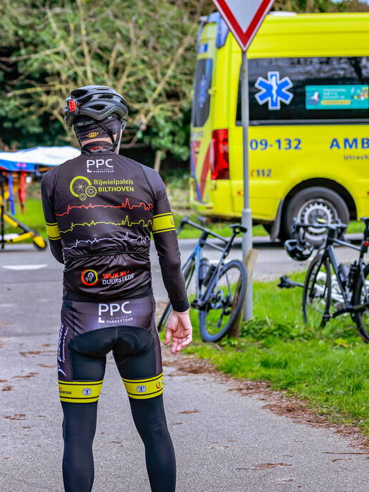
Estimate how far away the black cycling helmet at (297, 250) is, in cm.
1828.1
